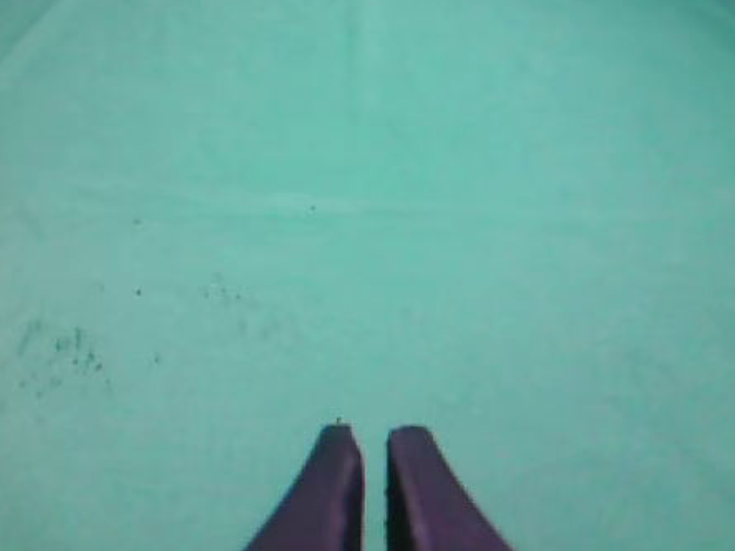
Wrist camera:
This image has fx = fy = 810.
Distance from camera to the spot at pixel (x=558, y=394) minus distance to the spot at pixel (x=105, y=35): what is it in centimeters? -26.2 cm.
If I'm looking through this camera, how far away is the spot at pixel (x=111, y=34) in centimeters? 56.3 cm.
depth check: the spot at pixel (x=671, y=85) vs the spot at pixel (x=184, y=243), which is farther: The spot at pixel (x=671, y=85).
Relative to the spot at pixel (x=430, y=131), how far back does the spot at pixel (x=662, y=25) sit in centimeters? 8.8 cm.
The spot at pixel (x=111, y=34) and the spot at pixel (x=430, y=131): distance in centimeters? 25.9 cm.
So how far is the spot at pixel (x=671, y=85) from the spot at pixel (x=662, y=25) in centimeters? 8.4 cm.
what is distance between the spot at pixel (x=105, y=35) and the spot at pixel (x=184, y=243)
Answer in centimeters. 25.6 cm.
